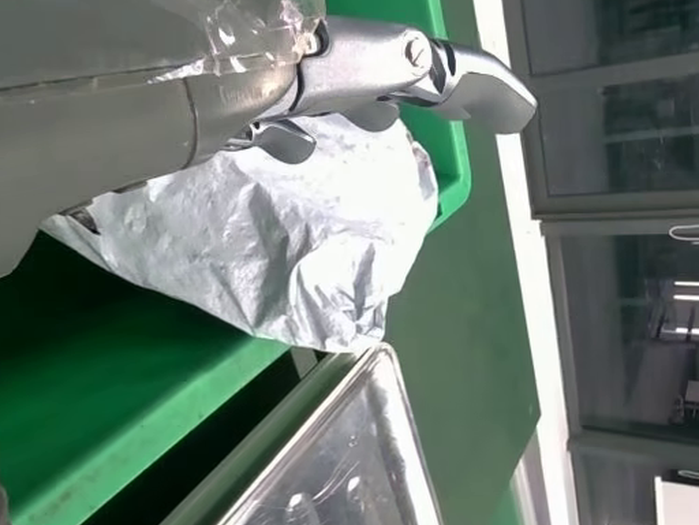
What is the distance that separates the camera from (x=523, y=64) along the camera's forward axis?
2.475 metres

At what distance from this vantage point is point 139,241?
197mm

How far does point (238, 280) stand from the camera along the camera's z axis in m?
0.197

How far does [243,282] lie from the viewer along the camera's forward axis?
197 millimetres

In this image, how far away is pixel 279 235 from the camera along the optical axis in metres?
0.198

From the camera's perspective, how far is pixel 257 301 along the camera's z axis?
198mm

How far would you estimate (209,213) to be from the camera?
0.196m
